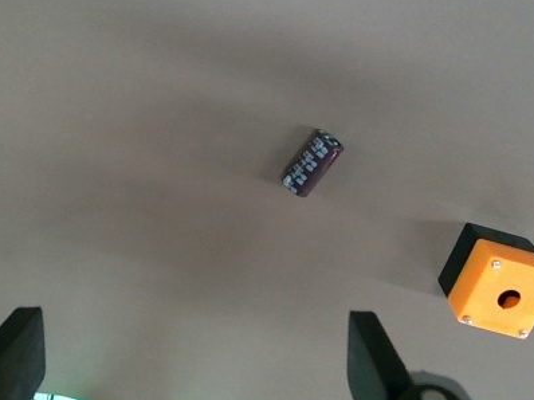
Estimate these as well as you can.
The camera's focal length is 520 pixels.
Q: Find the distance between the small dark red-black component near (322,146) and the camera.
A: about 18.9 in
Q: In the image seen by the wrist camera, must the arm shift upward or downward to aim at the small dark red-black component near (322,146)?
A: up
Q: How far to the left or right of where the gripper is pointing is the small dark red-black component near (322,146)?
A: 3.7 in to the right
